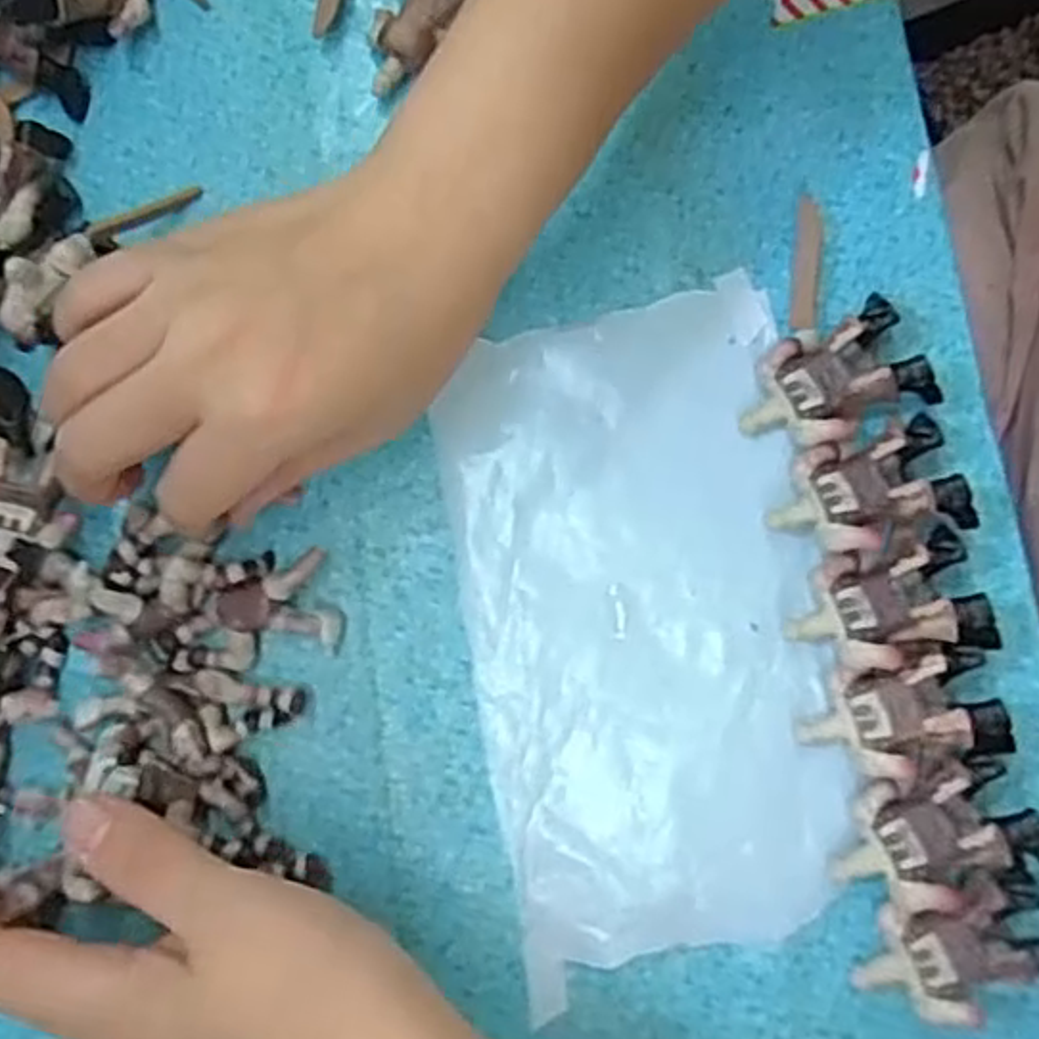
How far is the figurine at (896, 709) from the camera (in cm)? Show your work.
Endpoints: (803, 738), (1008, 711)
Real size ~ 6.2 cm
Size in the image = sqrt((1008 - 803)**2 + (738 - 711)**2) = 207 px
Focal length ~ 1110 px
Distance = focal length * real size / size in the image = 1110 * 6.2 / 207 = 33.2 cm
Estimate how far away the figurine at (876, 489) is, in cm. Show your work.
Endpoints: (774, 513), (977, 513)
Real size ~ 6.4 cm
Size in the image = 977 - 774 = 203 px
Distance = focal length * real size / size in the image = 1110 * 6.4 / 203 = 35.0 cm
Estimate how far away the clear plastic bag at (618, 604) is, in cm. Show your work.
Endpoints: (595, 324), (700, 952)
Real size ~ 20.2 cm
Size in the image = sqrt((700 - 595)**2 + (952 - 324)**2) = 637 px
Distance = focal length * real size / size in the image = 1110 * 20.2 / 637 = 35.2 cm
